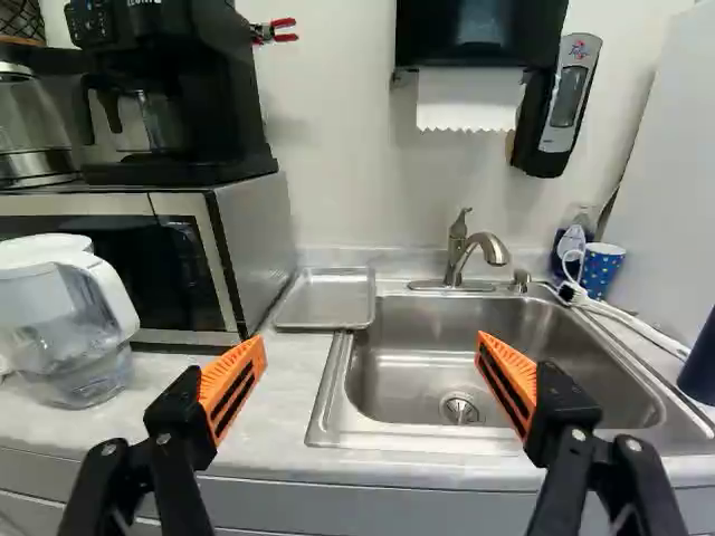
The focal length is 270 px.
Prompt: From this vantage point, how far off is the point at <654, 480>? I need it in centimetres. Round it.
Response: Maybe 8 cm.

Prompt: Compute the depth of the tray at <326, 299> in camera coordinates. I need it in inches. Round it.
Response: The camera is 30 in from the tray at <326, 299>.

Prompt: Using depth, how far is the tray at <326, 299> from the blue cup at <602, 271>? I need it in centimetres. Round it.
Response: About 72 cm.

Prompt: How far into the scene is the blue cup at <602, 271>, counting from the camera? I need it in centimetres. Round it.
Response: About 67 cm from the camera.

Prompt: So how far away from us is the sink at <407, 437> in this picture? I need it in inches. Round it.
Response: Approximately 15 in.

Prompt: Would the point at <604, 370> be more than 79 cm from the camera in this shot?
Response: no

